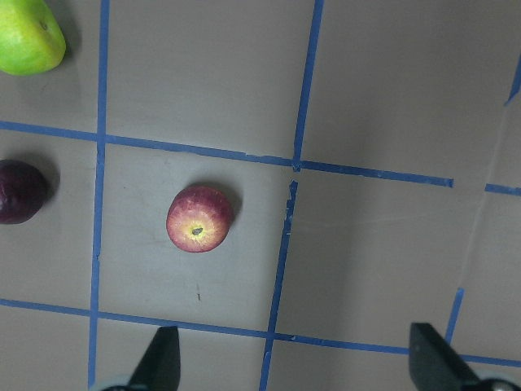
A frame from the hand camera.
Give me the width of the red apple at pixel (x=199, y=217), please. (in centimetres) Return JSON. -> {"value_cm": 6.9}
How far into the scene is the red apple at pixel (x=199, y=217), counting from the camera, in centimetres? Return JSON. -> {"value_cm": 41.5}
